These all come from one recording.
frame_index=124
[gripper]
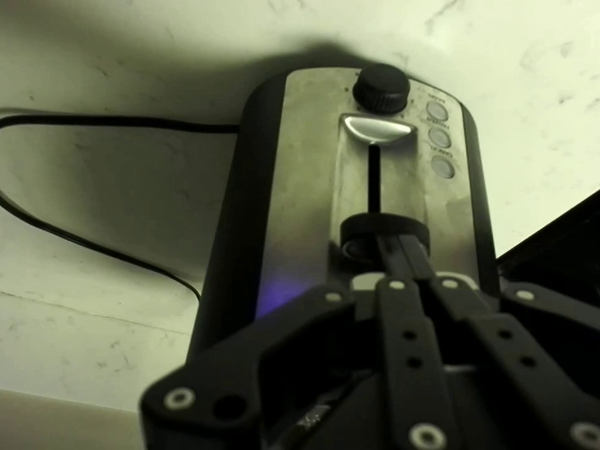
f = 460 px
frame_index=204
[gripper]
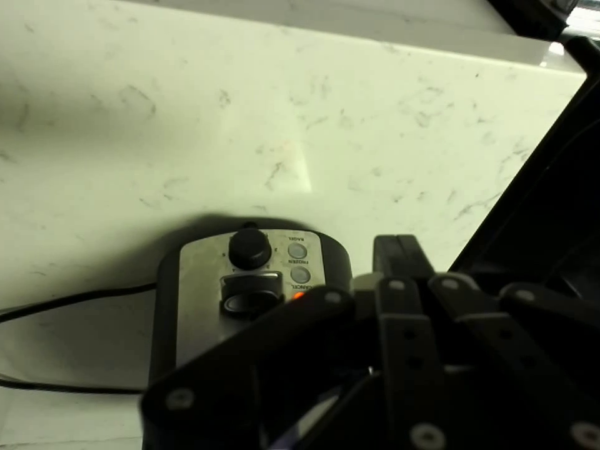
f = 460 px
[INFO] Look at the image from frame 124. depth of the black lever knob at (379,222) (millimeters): 176
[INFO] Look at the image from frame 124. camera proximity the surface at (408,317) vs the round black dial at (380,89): surface at (408,317)
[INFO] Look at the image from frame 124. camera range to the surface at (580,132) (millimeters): 297
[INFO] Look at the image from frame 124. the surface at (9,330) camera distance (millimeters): 578
